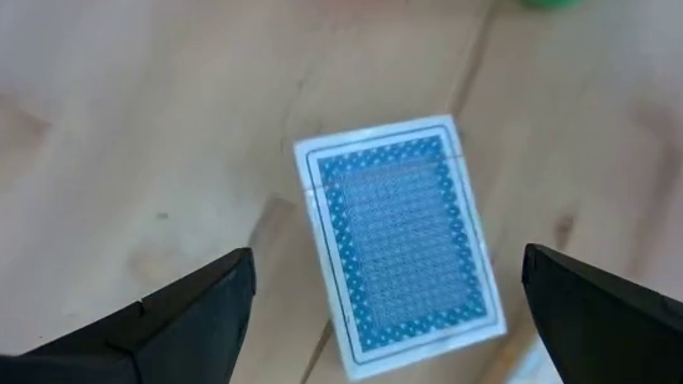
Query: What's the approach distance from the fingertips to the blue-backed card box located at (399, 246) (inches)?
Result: approx. 1.7 in
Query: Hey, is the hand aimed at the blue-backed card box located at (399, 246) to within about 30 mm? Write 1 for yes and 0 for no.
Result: 1
